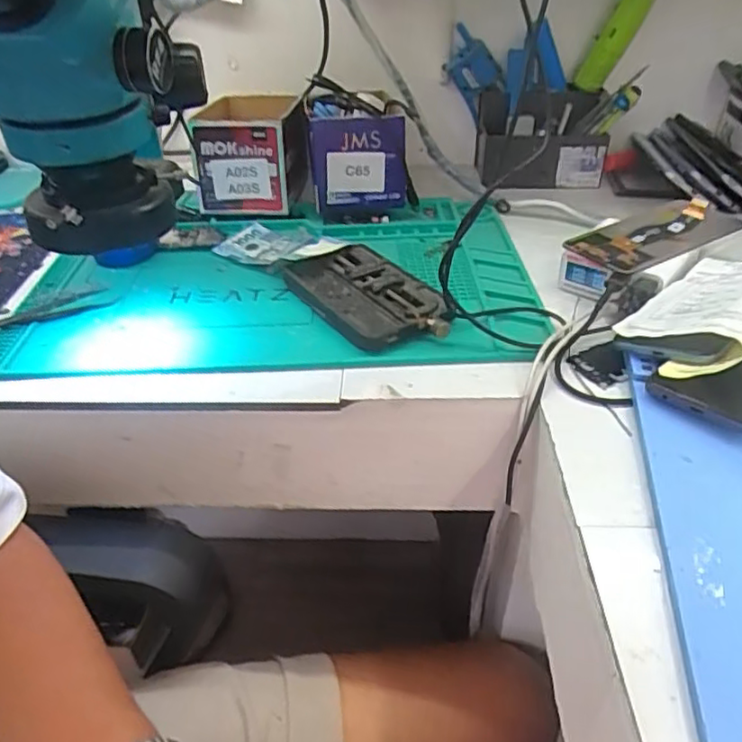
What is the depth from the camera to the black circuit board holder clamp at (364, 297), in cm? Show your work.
Edges: (281, 268), (447, 330)
Actual size parallel to the image plane ≈ 14.8 cm
Size in the image = √((447 - 281)² + (330 - 268)²) = 177 px
Focal length ≈ 640 px
Depth = focal length · actual size / size in the image = 640 · 14.8 / 177 = 53.5 cm
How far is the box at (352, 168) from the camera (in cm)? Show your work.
Edges: (328, 102), (328, 221)
Actual size parallel to the image plane ≈ 12.4 cm
Size in the image = 221 - 102 = 119 px
Depth = focal length · actual size / size in the image = 640 · 12.4 / 119 = 66.7 cm
